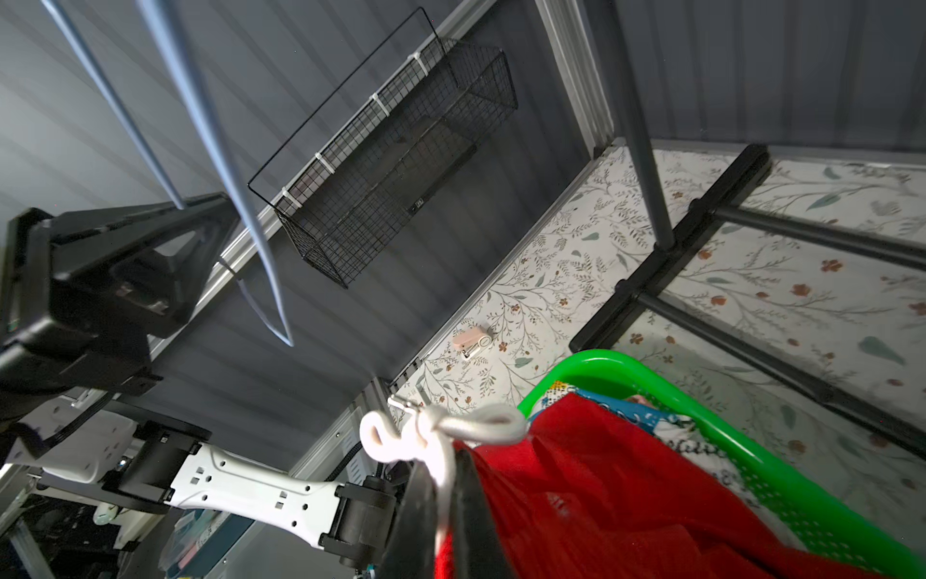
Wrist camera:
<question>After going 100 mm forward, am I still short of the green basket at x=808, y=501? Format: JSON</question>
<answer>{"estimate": false}</answer>
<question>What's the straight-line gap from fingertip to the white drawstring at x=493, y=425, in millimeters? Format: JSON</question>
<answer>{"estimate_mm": 18}</answer>
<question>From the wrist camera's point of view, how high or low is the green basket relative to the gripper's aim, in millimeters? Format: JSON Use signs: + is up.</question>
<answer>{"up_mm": -138}</answer>
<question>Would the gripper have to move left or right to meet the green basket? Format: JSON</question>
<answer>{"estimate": "right"}</answer>
